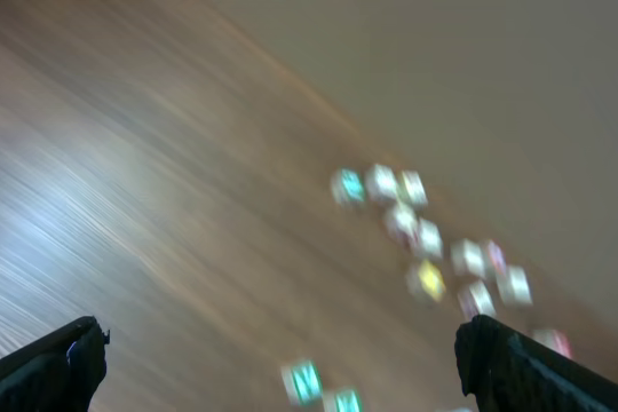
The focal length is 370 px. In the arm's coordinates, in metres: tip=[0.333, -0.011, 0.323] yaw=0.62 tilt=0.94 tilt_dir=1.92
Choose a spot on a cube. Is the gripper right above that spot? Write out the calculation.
Cube: pixel (302, 382)
Where the gripper would land: (170, 368)
Offset right in the image ≈ 0.147 m
Offset up in the image ≈ -0.011 m
Image right, in the arm's axes = (cos(yaw), sin(yaw)) = (cos(0.62), sin(0.62)) = (0.814, 0.581)
Image up, in the arm's axes = (-sin(yaw), cos(yaw)) = (-0.581, 0.814)
Move = offset right × image right + offset up × image up = 0.147 × (0.814, 0.581) + (-0.011) × (-0.581, 0.814) = (0.126, 0.076) m
New position = tip + move = (0.333, -0.011) + (0.126, 0.076) = (0.459, 0.065) m
Distance to move = √(0.126² + 0.076²) = 0.147 m
Lined up (within 0.02 m)? 0.147 ≥ 0.02, so no
